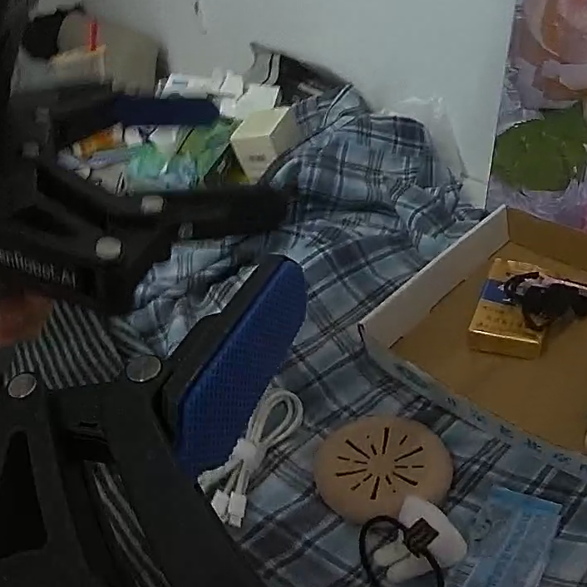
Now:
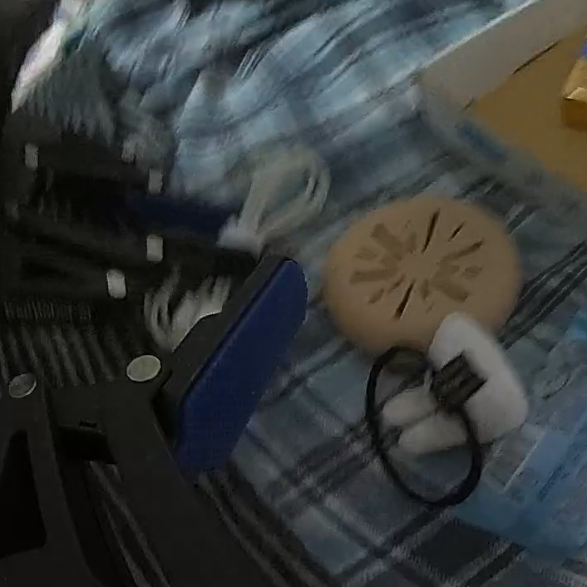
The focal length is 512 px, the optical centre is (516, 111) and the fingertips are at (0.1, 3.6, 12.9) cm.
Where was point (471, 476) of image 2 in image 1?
out of view
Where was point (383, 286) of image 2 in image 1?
[359, 479]
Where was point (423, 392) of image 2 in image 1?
[398, 543]
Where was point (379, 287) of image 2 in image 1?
[356, 479]
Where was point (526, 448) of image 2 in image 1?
[469, 569]
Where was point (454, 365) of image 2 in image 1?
[417, 525]
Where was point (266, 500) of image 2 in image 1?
out of view
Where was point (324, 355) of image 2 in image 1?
[324, 525]
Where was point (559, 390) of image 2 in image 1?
[485, 535]
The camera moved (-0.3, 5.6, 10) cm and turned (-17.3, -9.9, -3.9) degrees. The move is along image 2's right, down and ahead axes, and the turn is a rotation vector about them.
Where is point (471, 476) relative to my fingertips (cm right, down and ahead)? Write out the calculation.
In image 1: out of view, so can't triangulate
Depth by eye ≈ 12.2 cm
Right of the camera ≈ -1.3 cm
Down from the camera ≈ 10.7 cm
Offset = (right, down, depth) − fingertips = (-1.3, 10.7, 12.2) − (0.1, 3.6, 12.9) = (-1.4, 7.1, -0.7) cm
Between the fingers? no
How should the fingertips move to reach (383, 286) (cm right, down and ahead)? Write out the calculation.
In image 1: (359, 479)
Lens distortion: too large to triangulate
Depth by eye ≈ 18.7 cm
Right of the camera ≈ -5.2 cm
Down from the camera ≈ 6.8 cm
Offset = (right, down, depth) − fingertips = (-5.2, 6.8, 18.7) − (0.1, 3.6, 12.9) = (-5.3, 3.2, 5.8) cm
Between the fingers? no
